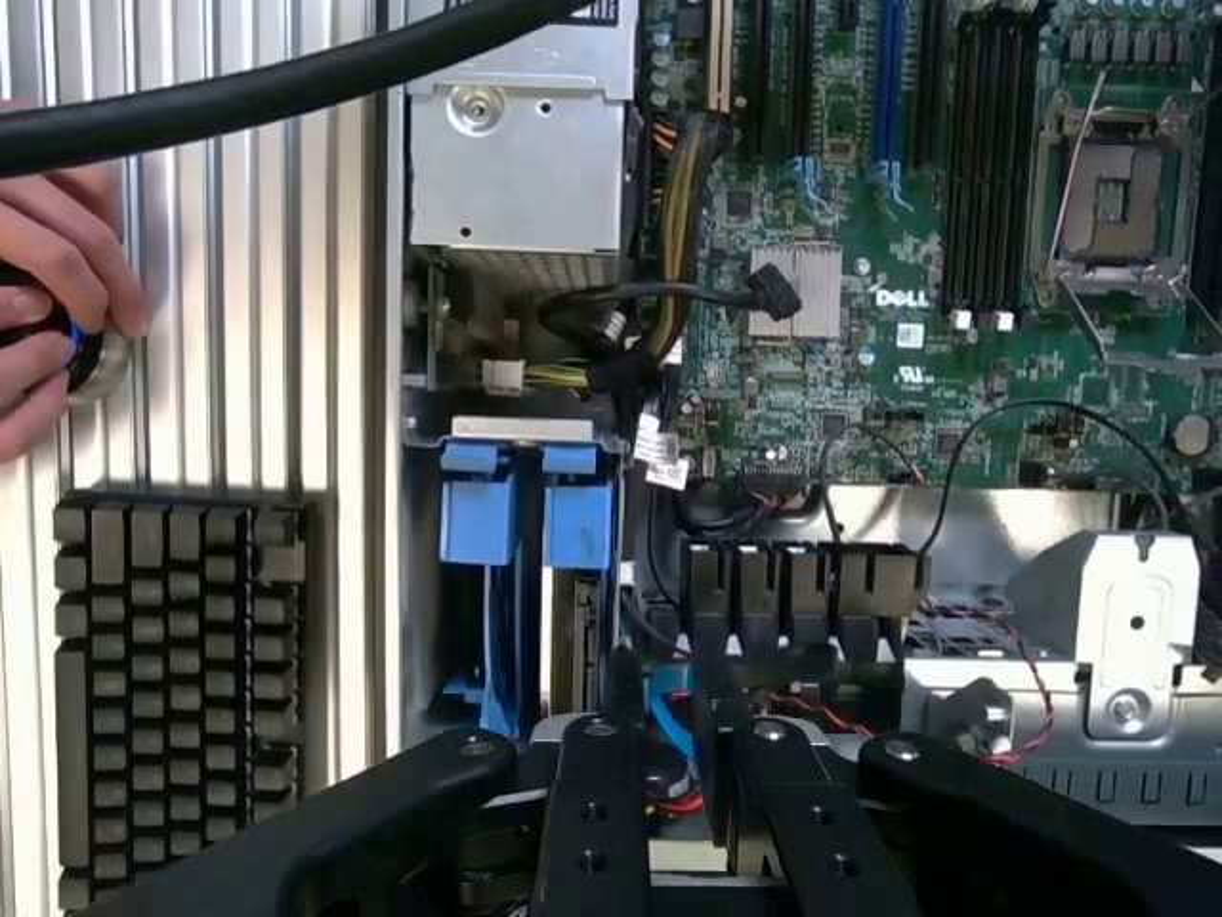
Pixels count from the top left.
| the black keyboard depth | 0.368m. |
